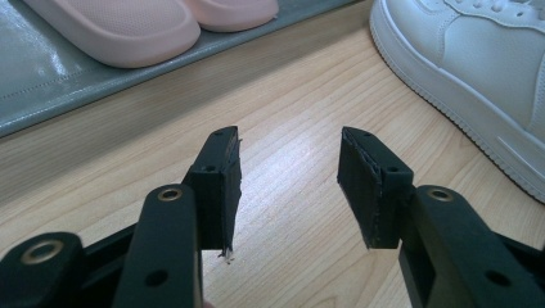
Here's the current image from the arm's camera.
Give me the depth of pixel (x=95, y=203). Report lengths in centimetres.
Approx. 15.7 cm.
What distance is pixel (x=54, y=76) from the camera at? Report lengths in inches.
Approx. 7.6 in.
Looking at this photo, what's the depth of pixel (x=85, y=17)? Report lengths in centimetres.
Approx. 18.9 cm.
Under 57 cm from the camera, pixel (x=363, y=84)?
Yes.
